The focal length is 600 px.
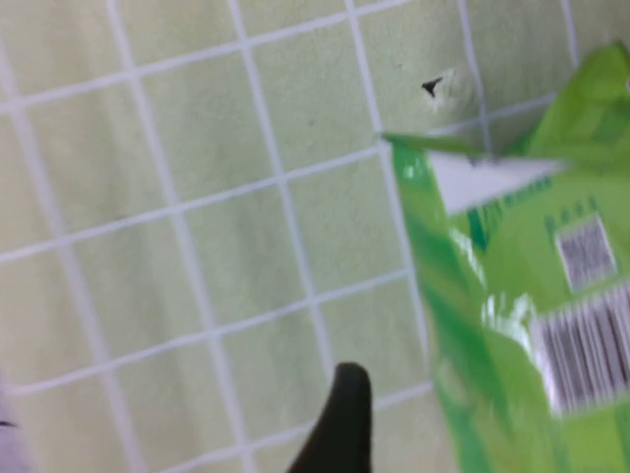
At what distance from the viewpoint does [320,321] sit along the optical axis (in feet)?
0.805

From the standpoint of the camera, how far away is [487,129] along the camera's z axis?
0.244 m

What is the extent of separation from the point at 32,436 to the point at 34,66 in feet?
0.462

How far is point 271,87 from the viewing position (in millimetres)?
227

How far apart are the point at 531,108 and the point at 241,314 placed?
0.474 ft

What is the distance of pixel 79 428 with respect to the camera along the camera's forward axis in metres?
0.239

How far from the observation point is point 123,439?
0.242 m

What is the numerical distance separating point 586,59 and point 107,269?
0.207 metres

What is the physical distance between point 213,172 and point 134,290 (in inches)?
2.15

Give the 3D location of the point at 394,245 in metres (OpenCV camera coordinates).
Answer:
(0.033, -0.001, 0.245)

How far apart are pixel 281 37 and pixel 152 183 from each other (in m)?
0.073

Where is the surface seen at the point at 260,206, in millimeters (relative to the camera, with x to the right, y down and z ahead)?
(-21, -17, 233)

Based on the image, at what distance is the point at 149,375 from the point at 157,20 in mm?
135

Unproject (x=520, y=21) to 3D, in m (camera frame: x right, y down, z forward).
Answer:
(0.082, -0.091, 0.239)

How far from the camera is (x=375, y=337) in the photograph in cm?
25.1

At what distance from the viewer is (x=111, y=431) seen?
0.790 feet

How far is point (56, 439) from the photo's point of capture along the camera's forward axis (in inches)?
9.39

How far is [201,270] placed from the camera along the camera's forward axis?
0.234 metres
